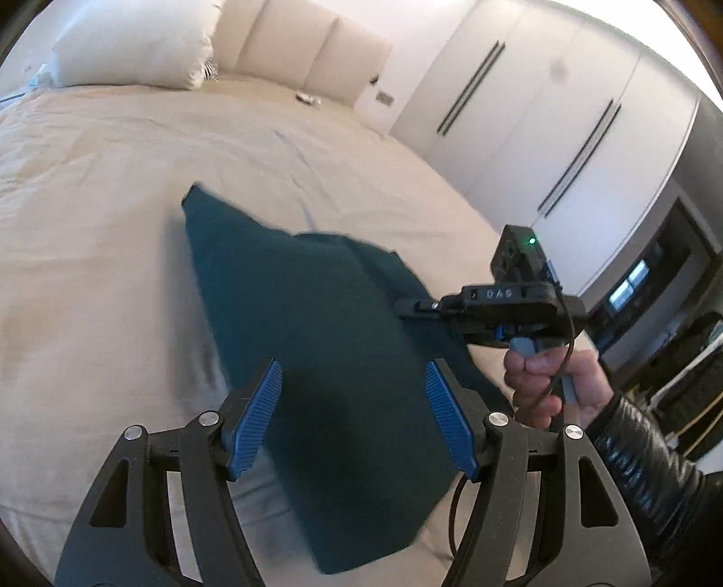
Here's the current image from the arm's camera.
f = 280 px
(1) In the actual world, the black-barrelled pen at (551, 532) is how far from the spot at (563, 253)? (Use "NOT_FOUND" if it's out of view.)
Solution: NOT_FOUND
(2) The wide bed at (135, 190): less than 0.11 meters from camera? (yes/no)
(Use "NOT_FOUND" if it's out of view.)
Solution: no
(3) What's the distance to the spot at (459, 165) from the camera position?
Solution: The camera is 1.970 meters from the spot at (459, 165).
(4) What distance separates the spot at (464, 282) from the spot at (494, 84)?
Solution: 2.167 meters or so.
